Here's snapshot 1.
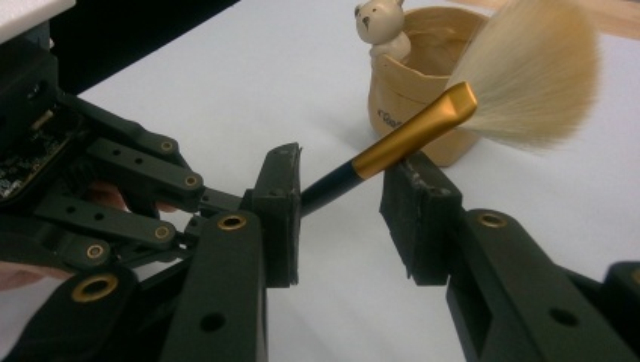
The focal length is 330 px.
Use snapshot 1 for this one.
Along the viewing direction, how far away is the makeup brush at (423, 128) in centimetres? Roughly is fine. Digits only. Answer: 9
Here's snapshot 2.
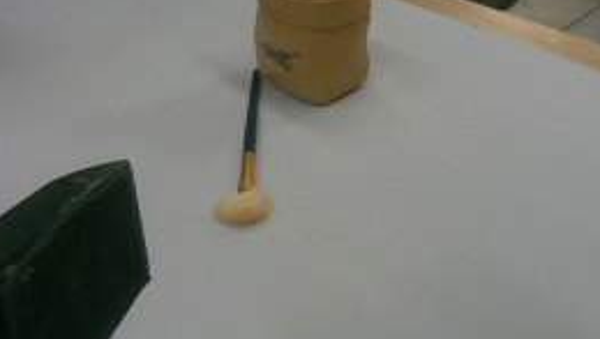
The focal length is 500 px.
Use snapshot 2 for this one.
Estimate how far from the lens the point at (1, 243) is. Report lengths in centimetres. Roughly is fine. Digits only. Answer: 6
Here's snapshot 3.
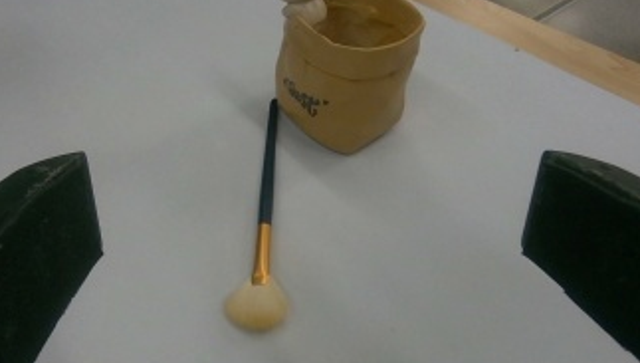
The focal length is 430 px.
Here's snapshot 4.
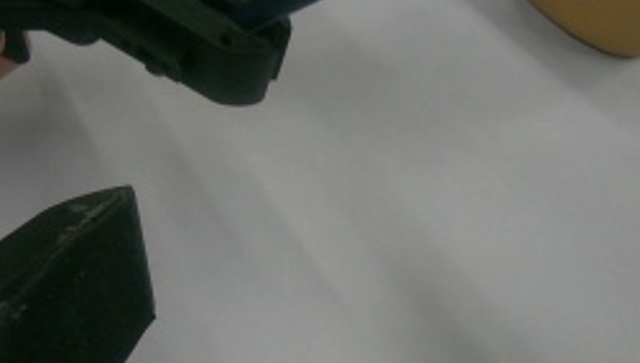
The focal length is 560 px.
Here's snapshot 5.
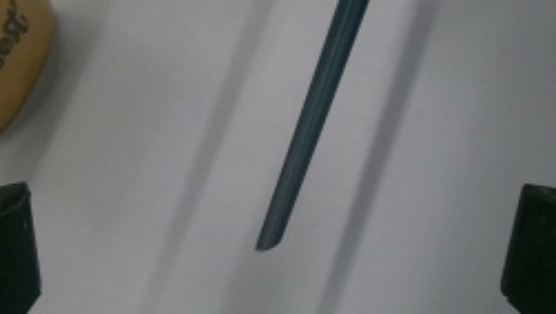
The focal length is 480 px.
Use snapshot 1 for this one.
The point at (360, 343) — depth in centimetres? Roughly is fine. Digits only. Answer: 17
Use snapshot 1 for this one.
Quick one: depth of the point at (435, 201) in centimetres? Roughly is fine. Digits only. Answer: 7
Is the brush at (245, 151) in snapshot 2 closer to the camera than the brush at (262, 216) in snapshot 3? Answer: No
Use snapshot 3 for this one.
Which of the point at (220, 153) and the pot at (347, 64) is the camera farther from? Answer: point at (220, 153)
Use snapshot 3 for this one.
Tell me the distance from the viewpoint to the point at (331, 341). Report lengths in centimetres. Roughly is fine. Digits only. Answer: 20
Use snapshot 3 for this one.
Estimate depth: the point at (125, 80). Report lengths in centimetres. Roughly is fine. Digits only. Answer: 31
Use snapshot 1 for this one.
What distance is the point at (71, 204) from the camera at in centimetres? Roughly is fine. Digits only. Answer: 12
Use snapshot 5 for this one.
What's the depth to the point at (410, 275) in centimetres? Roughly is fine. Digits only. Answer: 17
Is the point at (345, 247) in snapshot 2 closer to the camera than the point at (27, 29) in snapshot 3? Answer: Yes
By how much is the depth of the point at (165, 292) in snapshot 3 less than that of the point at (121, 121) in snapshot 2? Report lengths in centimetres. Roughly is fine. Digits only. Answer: 15
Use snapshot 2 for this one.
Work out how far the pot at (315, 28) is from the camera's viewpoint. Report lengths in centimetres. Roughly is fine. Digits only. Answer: 32
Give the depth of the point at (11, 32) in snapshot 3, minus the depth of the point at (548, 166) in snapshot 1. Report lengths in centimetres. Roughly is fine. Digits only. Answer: 13
